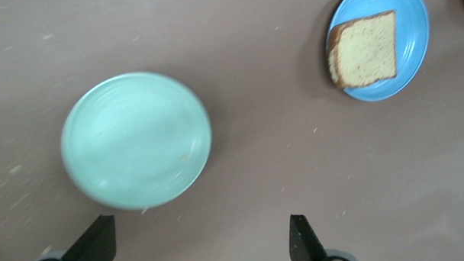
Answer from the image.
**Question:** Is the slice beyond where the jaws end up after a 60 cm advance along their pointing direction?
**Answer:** no

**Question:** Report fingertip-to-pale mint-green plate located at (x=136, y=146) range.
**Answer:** About 29.2 cm straight-line.

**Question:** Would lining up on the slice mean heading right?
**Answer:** yes

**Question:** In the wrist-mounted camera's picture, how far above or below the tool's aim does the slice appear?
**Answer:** 13.9 cm up.

